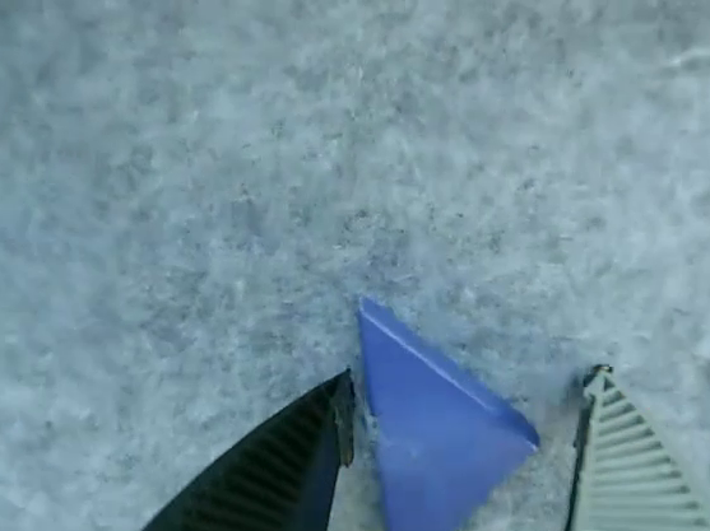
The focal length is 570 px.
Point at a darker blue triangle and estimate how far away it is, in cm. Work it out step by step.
Position in the image: (451, 438)
Edges: (377, 438), (524, 418)
Apparent size = √((524 - 377)² + (438 - 418)²) = 148 px
Physical size ≈ 3.1 cm
Depth = focal length · physical size / apparent size = 570 · 3.1 / 148 = 11.9 cm
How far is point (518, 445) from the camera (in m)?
0.117
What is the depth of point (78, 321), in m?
0.119
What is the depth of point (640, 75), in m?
0.102
